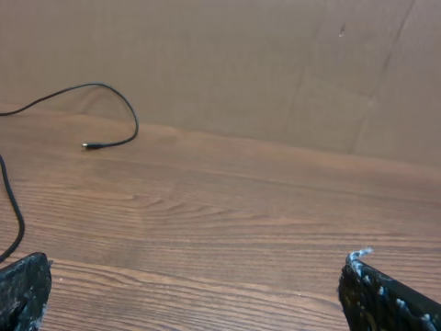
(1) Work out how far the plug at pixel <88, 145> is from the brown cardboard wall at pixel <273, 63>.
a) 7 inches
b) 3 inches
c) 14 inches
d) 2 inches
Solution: c
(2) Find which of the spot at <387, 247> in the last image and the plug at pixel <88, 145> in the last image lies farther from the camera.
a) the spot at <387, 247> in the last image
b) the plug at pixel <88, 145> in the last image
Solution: b
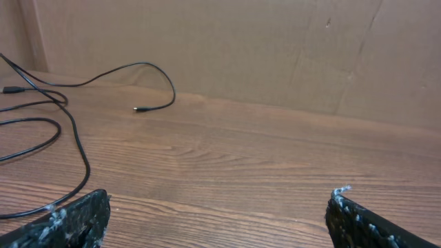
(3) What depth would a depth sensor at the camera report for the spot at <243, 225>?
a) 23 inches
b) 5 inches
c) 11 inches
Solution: c
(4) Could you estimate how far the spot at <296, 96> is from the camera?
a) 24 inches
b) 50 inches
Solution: a
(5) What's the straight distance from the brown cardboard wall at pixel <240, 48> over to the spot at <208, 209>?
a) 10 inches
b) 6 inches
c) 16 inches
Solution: c
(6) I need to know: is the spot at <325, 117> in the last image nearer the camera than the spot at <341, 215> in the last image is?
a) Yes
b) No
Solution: b
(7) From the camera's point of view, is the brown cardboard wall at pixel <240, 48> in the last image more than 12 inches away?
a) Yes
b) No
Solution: a
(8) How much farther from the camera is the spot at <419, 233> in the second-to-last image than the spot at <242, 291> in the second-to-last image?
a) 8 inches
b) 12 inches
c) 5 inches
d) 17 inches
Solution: c
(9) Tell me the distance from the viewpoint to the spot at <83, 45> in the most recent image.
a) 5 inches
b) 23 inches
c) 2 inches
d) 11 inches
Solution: b
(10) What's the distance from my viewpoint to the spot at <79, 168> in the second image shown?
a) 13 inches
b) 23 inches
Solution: a
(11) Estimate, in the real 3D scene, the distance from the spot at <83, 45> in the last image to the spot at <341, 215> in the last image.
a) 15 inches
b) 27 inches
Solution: b
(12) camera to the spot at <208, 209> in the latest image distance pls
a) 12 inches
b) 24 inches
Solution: a
